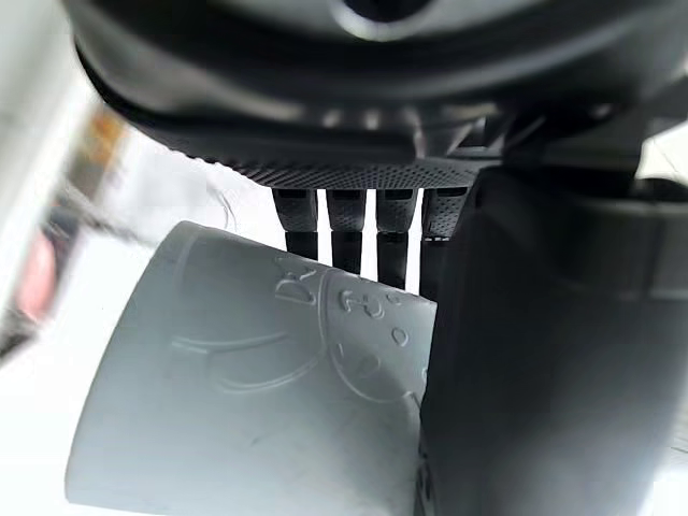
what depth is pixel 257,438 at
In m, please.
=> 0.062 m.
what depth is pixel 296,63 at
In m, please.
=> 0.047 m.
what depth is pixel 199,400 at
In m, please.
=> 0.063 m.
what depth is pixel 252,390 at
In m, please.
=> 0.065 m.
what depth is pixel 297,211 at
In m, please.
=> 0.125 m.
